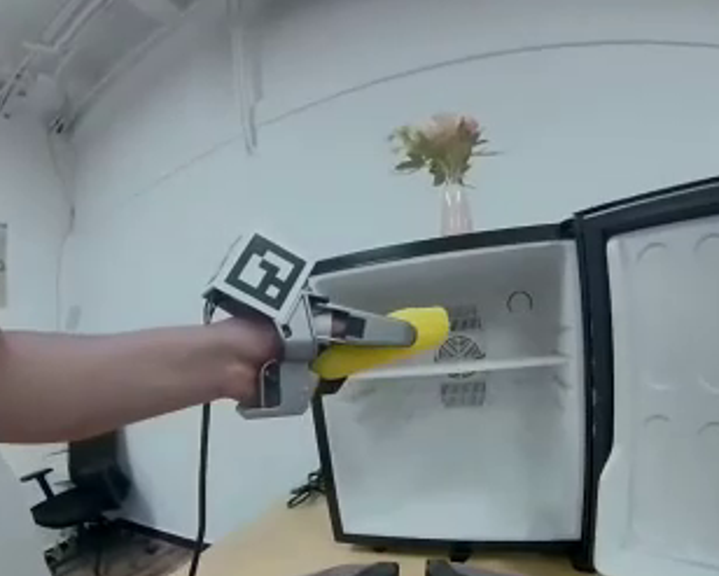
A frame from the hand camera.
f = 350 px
<question>Which has the larger depth value, the small flower pot near <447, 155> or the corn near <428, 329>? Answer in a sentence.</question>
<answer>The farther one is the small flower pot.</answer>
<question>How much farther than pixel <661, 495> is pixel <398, 122> from the camera? (in cm) Tell me briefly.</question>
<answer>108.9 centimeters more distance.</answer>
<question>Does pixel <652, 108> fall at a range of less than 50 centimeters from the camera?</question>
<answer>no</answer>
<question>How distant is the corn near <428, 329> from pixel <652, 108>? (in cm) Tell me briefly.</question>
<answer>126.5 centimeters</answer>
<question>Can you tell me which is farther away, pixel <678, 206> or pixel <374, 243>? Answer in a sentence.</question>
<answer>Pixel <374, 243> is the more distant one.</answer>
<question>What's the range from the camera to pixel <106, 497>? (in cm) Answer in a sentence.</question>
<answer>Pixel <106, 497> sits about 171.2 centimeters away.</answer>
<question>how far away is pixel <631, 148> from the camera in this shot
(in cm) Answer in a sentence.</question>
<answer>I'd say 97.4 centimeters.</answer>
